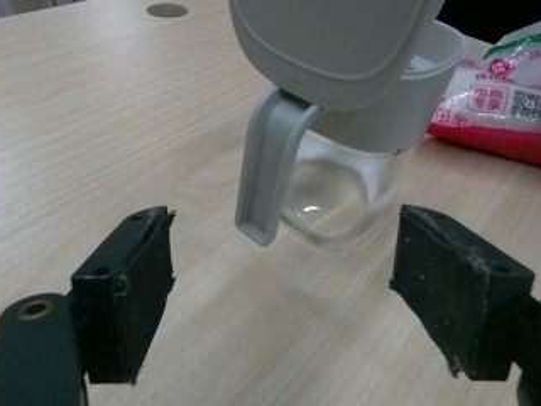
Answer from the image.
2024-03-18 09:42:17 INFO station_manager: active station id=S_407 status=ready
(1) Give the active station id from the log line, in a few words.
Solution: S_407
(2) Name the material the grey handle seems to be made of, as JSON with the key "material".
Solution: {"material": "plastic"}
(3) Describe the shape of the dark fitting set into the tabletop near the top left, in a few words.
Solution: round, like a disc
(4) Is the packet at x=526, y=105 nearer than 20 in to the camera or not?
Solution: Yes.
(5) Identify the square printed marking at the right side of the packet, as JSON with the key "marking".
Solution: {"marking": "QR code"}
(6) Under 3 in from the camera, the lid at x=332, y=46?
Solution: No.
